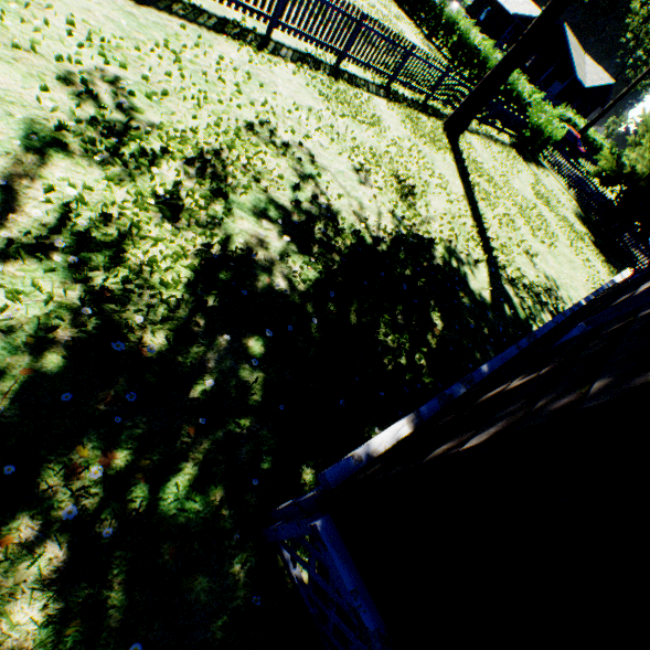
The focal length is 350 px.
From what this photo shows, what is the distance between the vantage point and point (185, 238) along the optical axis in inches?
159

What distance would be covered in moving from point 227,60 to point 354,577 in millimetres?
8586

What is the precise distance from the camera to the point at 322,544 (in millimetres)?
2069

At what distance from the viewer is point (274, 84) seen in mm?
7550

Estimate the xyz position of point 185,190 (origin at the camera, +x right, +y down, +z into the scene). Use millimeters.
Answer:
(-1755, -1695, 4453)

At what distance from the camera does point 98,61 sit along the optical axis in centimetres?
490

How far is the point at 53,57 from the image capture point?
14.7 feet

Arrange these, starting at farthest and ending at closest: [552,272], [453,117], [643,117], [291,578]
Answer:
[643,117]
[453,117]
[552,272]
[291,578]

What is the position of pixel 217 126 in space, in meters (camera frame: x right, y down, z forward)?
(-1.69, -3.12, 5.57)

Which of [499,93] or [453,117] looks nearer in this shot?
[453,117]

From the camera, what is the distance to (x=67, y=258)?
10.6 ft

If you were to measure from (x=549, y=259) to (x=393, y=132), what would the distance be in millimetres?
6606

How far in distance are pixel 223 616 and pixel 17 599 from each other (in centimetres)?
125

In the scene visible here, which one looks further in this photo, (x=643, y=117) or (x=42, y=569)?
(x=643, y=117)

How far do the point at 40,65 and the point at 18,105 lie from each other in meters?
0.92

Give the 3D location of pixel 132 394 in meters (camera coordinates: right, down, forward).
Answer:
(-1.57, 0.57, 2.88)

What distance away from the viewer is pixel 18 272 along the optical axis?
294 cm

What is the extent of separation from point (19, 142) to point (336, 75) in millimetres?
9023

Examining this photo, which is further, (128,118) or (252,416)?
(128,118)

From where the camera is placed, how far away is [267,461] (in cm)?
322

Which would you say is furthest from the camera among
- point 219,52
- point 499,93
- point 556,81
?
point 556,81

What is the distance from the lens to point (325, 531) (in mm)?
2078

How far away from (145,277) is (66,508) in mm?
2046
